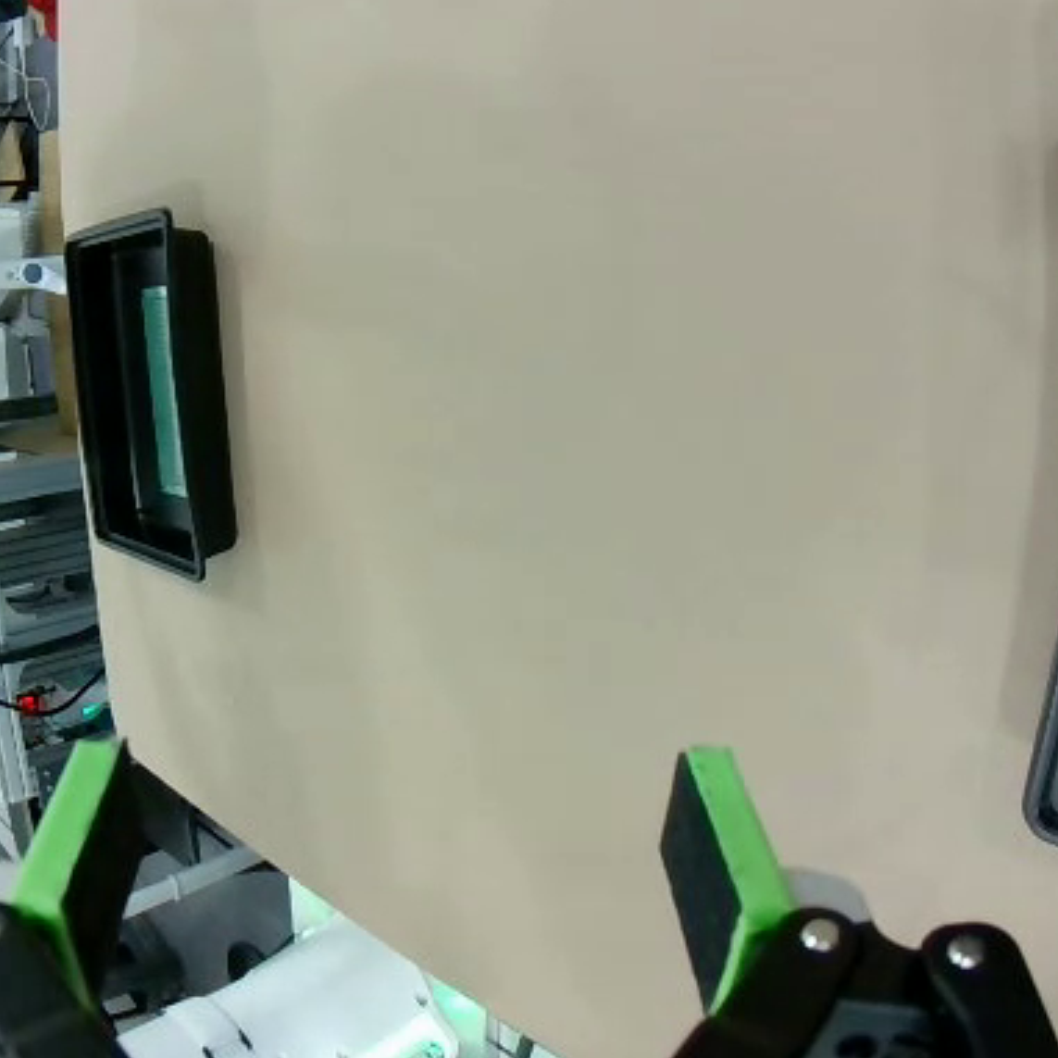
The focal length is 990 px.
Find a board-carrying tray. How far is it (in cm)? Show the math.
Pixel: (120, 392)
Edges: (136, 216), (165, 567)
Size in pixels = sqrt((165 - 136)**2 + (567 - 216)**2) = 352 px
Physical size ~ 18.7 cm
Distance = focal length * physical size / size in pixels = 990 * 18.7 / 352 = 52.6 cm
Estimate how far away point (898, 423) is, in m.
0.246
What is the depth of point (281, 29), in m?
0.420
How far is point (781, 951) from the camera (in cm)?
8.8
